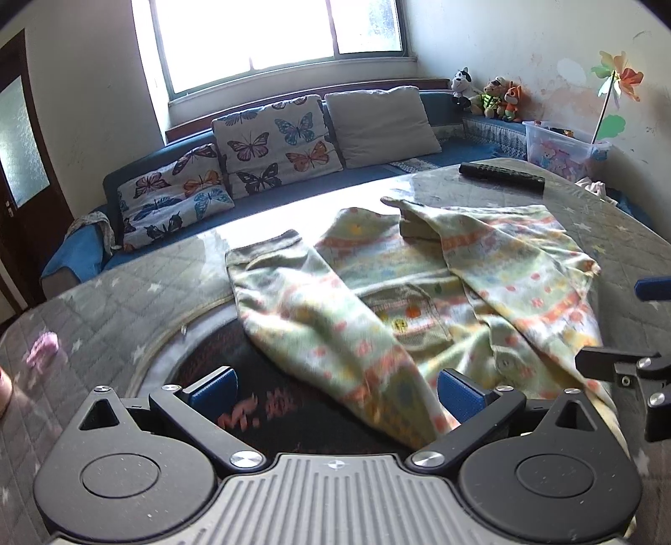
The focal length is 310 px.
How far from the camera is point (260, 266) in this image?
1.165 feet

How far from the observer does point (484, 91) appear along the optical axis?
1.56m

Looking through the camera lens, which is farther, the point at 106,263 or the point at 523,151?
the point at 523,151

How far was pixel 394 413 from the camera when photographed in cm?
17.9

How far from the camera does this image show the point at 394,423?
0.18 metres

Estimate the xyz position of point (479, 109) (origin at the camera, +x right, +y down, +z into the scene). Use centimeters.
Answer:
(91.5, -120.2, 162.5)

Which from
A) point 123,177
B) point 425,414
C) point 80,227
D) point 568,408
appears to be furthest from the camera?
point 123,177

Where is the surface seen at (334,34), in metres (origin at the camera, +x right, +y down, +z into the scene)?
(-0.035, -2.178, 1.949)

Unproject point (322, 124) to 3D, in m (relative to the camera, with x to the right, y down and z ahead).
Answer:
(-0.086, -0.926, 1.524)

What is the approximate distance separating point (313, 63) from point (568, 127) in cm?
188.9

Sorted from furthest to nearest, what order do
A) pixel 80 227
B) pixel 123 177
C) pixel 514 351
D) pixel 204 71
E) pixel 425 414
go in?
pixel 204 71 → pixel 123 177 → pixel 80 227 → pixel 514 351 → pixel 425 414

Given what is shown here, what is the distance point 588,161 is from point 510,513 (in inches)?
62.49

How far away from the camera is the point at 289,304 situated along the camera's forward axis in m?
0.28

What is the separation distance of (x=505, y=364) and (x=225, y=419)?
210mm

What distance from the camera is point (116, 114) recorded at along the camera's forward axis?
124.4 centimetres

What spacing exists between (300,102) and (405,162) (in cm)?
65.8

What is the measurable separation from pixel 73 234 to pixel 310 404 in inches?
62.65

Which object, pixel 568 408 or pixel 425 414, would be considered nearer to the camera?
pixel 568 408

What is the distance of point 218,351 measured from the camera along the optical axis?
27.1cm

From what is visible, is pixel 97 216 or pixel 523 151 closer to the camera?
pixel 97 216

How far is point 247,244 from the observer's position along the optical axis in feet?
1.36

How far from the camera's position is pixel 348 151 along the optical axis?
161.8cm

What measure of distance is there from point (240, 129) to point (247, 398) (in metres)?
1.58
